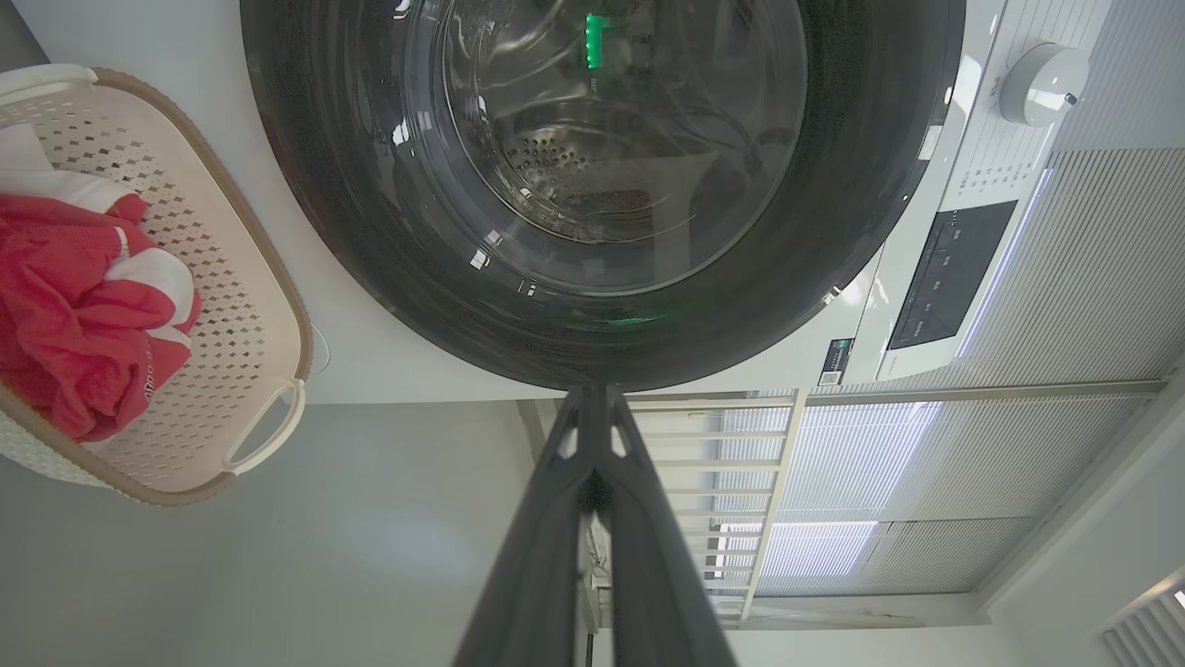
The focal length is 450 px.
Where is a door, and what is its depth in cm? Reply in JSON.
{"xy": [593, 324], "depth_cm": 41.1}
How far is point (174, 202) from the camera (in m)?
0.376
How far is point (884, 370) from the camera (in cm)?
47.7
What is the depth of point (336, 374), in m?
0.524
